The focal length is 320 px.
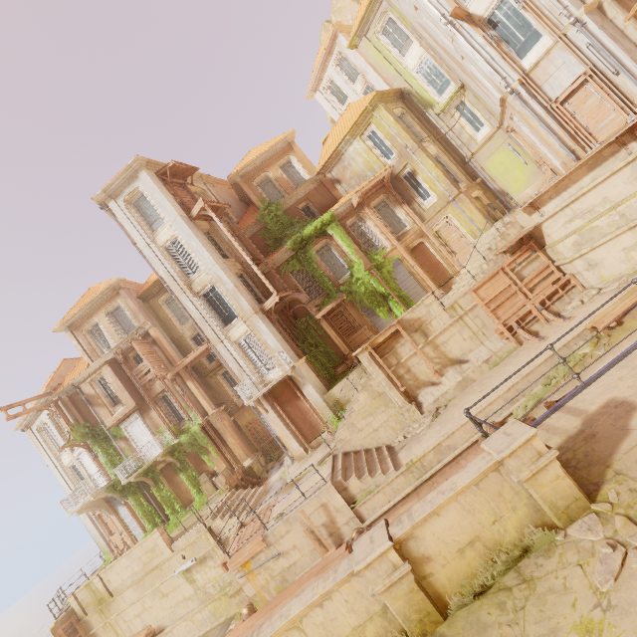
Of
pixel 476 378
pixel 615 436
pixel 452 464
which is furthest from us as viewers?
pixel 476 378

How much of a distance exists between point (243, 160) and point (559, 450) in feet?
87.6

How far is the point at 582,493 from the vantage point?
4.05m

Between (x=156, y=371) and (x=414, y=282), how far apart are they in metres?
18.7

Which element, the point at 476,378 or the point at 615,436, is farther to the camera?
the point at 476,378

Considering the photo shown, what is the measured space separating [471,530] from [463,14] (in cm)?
2019

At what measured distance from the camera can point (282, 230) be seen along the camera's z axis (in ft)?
78.9

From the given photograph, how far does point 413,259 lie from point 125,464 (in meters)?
24.7

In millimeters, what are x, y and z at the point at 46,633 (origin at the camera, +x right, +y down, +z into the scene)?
(-66933, 77456, 78312)

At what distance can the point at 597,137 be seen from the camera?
1388 centimetres

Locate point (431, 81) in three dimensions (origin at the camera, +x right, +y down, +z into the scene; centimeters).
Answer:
(773, -1623, 2178)

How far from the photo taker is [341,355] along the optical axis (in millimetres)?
20641

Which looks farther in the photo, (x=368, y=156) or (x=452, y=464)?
(x=368, y=156)

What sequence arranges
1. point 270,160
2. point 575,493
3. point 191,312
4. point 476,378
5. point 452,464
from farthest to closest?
point 270,160, point 191,312, point 476,378, point 452,464, point 575,493

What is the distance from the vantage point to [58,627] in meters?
18.3

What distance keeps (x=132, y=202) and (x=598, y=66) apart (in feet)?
81.2

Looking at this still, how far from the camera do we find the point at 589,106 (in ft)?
44.7

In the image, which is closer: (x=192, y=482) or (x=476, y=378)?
(x=476, y=378)

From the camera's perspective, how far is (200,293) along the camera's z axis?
19.8 meters

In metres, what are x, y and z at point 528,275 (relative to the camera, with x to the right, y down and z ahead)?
(10.35, -2.14, 15.73)

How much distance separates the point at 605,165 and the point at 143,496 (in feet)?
106

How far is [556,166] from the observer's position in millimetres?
17094

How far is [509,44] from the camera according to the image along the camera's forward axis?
1470 cm
